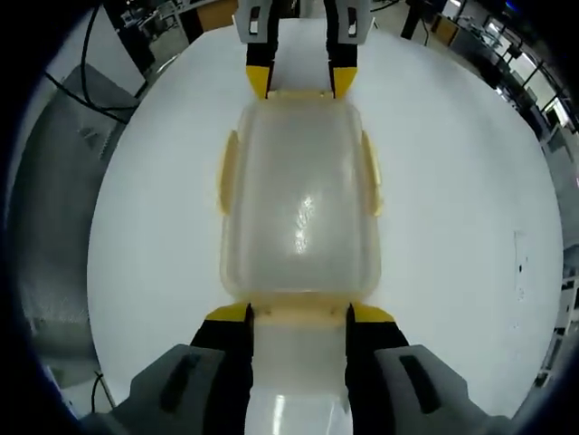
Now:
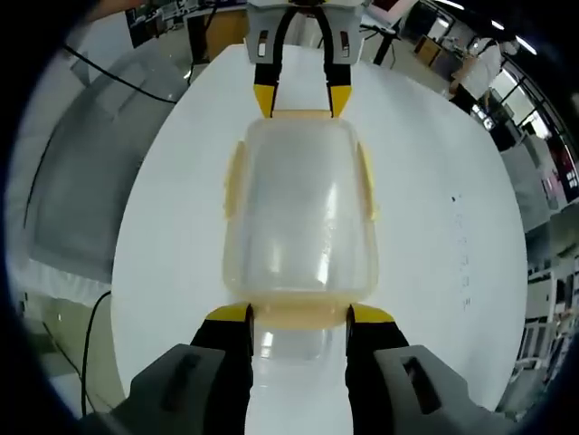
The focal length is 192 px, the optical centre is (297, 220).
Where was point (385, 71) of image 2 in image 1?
[422, 50]
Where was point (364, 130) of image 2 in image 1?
[418, 167]
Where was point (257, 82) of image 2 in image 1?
moved
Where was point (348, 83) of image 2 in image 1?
moved
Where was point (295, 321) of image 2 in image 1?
moved
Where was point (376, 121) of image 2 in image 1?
[435, 142]
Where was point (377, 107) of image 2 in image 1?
[430, 110]
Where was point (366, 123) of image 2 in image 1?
[421, 148]
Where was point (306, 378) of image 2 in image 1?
out of view
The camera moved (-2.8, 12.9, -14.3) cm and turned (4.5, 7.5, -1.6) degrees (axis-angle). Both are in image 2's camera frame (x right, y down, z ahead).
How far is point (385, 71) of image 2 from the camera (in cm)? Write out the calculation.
In image 1: (422, 50)
Lens distortion: too large to triangulate
Depth ≈ 44.1 cm
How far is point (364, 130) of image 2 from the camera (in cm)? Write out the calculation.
In image 1: (418, 167)
Lens distortion: too large to triangulate
Depth ≈ 31.0 cm
